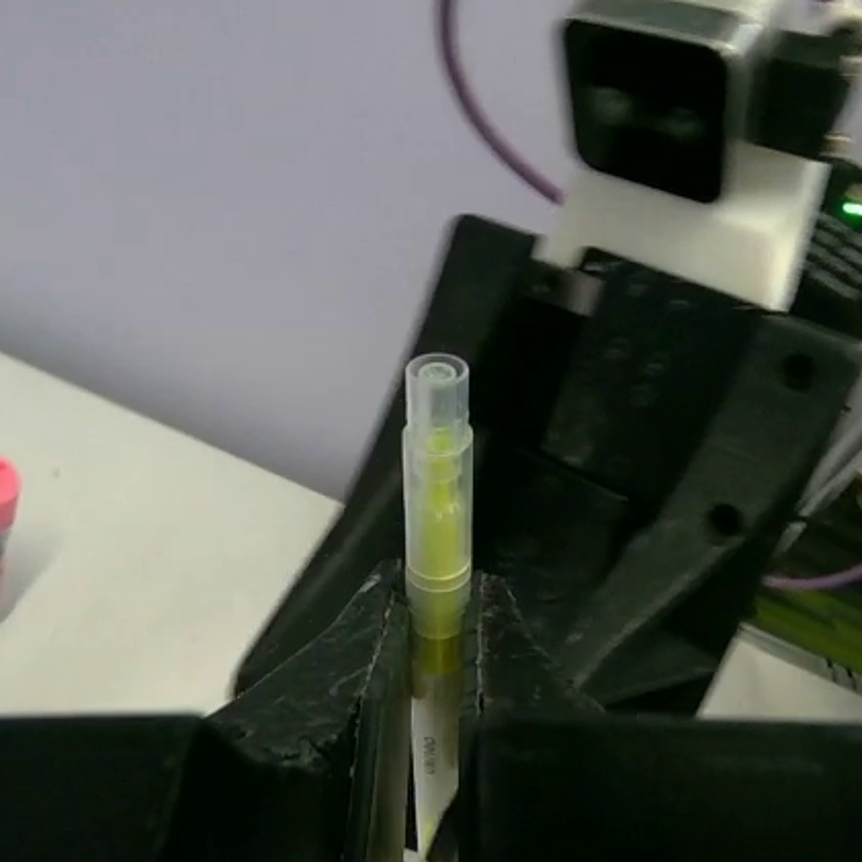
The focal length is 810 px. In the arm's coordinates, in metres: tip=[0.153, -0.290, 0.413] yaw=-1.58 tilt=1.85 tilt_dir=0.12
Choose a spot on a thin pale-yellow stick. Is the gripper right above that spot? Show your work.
Thin pale-yellow stick: pixel (439, 525)
Spot straight below the gripper: below the picture
Error right in the picture ≈ -0.011 m
Error up in the picture ≈ -0.018 m, ignoring height (the point only appears above the landing spot because of the viewpoint)
Picture right, in the arm's axes = (cos(yaw), sin(yaw)) = (cos(-1.58), sin(-1.58)) = (-0.009, -1.000)
Picture up, in the arm's axes = (-sin(yaw), cos(yaw)) = (1.000, -0.009)
Move = error right · picture right + error up · picture up = -0.011 · (-0.009, -1.000) + (-0.018) · (1.000, -0.009) = (-0.018, 0.011) m
New position = tip + move = (0.153, -0.290) + (-0.018, 0.011) = (0.135, -0.279) m
Length of the move = √((-0.018)² + 0.011²) = 0.021 m
Lined up (within 0.02 m)? 0.021 ≥ 0.02, so no
